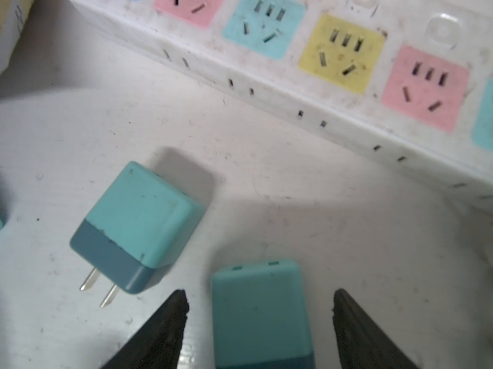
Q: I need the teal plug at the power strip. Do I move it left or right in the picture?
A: right
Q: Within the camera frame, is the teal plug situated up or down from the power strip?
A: down
